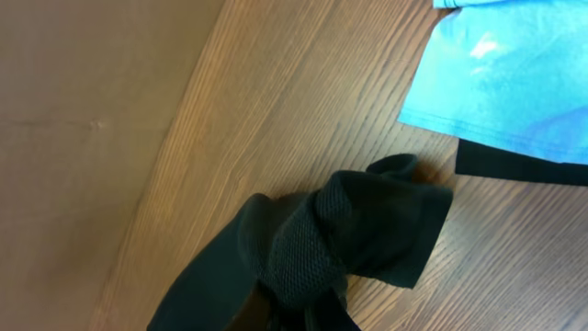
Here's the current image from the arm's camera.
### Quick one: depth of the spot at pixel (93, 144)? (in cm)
About 41.3 centimetres.

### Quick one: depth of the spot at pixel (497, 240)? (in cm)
About 28.6 centimetres.

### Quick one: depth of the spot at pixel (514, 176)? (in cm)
About 27.6 centimetres.

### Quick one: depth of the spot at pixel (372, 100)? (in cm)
About 33.9 centimetres.

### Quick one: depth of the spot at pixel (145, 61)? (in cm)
About 40.2 centimetres.

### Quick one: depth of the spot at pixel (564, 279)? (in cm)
About 26.3 centimetres.

